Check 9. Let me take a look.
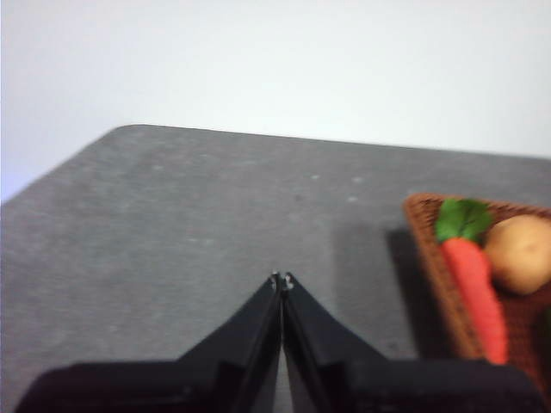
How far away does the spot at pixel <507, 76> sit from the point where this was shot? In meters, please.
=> 0.707 m
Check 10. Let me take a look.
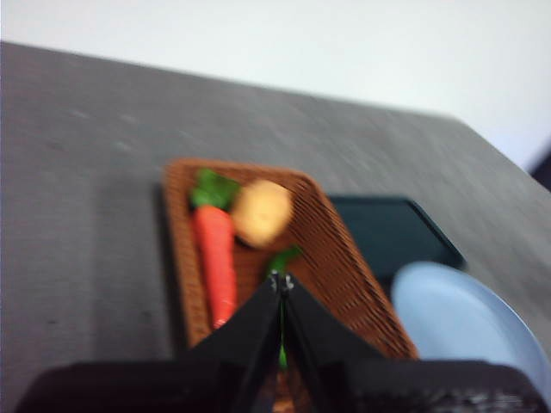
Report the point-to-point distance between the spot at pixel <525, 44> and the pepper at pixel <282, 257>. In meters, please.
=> 0.976 m
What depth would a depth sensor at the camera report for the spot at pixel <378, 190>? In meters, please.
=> 0.669 m
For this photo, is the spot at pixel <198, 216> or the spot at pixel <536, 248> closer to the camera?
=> the spot at pixel <198, 216>
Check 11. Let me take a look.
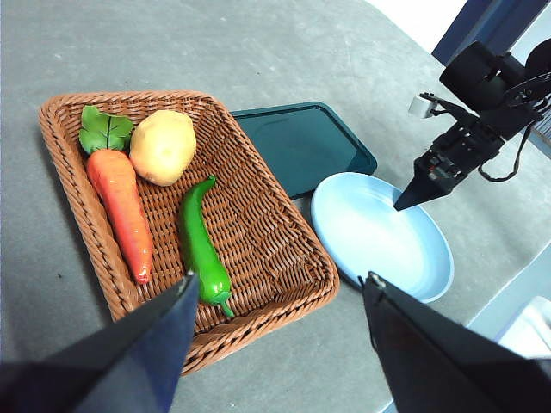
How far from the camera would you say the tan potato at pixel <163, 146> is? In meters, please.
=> 0.382 m
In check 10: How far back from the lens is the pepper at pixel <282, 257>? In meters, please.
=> 0.434 m
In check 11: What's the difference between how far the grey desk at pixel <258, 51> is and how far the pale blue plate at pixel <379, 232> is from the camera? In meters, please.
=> 0.181 m
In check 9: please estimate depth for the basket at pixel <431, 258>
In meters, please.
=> 0.304 m
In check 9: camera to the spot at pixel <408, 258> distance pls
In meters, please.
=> 0.415 m
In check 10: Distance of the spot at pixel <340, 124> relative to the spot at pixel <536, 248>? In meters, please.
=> 0.437 m
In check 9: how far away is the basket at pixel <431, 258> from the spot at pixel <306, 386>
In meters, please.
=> 0.244 m
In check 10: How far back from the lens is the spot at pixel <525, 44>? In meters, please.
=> 1.011 m
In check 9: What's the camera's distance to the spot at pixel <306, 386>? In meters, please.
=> 0.086 m
